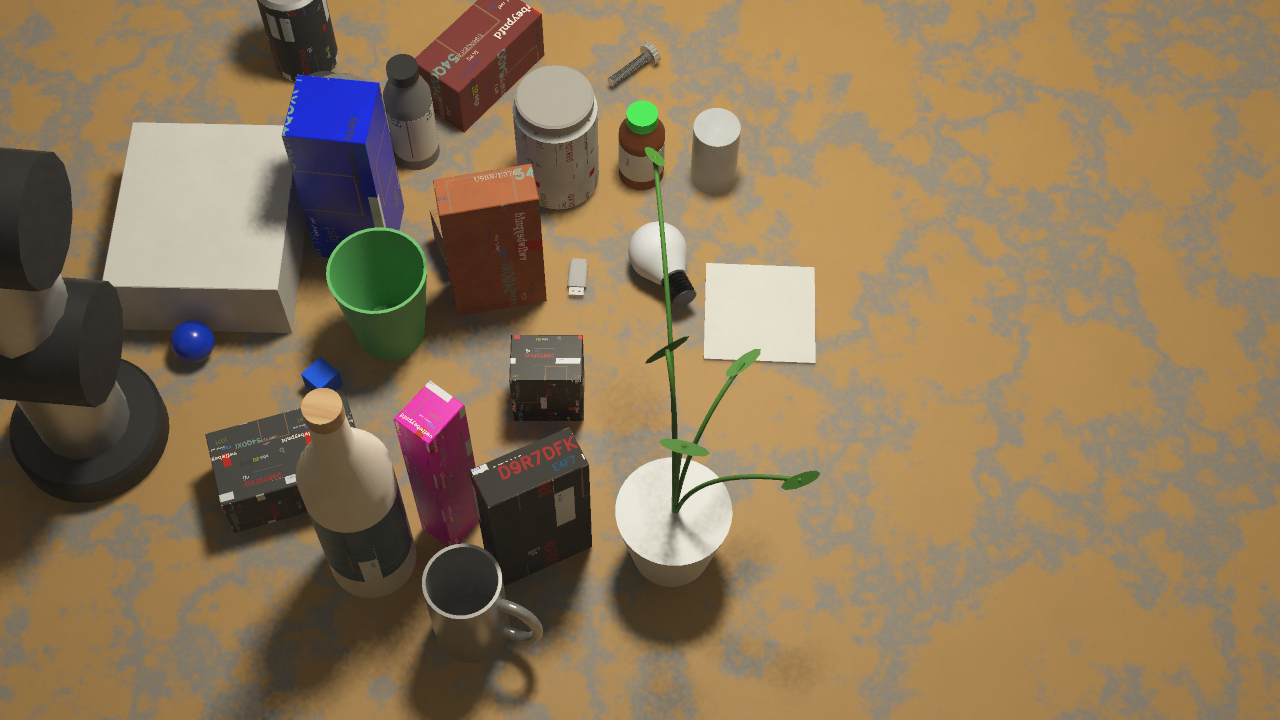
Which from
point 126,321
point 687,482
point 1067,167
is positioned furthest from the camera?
point 1067,167

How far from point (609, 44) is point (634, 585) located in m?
0.599

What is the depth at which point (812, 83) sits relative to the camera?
1.779 meters

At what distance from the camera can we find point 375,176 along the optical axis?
155.0 cm

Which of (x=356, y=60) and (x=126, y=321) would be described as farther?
(x=356, y=60)

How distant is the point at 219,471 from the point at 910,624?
2.023 feet

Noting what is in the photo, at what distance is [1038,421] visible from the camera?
1.599 metres

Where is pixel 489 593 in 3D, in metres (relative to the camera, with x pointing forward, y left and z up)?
(1.500, 0.131, -0.203)

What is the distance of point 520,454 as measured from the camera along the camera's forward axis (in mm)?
1382

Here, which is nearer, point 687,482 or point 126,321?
point 687,482

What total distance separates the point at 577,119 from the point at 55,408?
525 millimetres

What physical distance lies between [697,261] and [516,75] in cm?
28.2

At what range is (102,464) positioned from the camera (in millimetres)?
1530

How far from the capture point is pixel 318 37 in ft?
5.639

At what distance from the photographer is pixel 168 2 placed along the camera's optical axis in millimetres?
1820

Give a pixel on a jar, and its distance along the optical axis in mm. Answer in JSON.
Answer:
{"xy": [558, 134], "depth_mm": 1591}

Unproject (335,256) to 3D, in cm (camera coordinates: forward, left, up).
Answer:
(154.6, 27.3, 9.3)

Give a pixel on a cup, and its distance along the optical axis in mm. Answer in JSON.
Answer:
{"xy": [381, 284], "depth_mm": 1621}

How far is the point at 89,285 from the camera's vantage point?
4.572ft
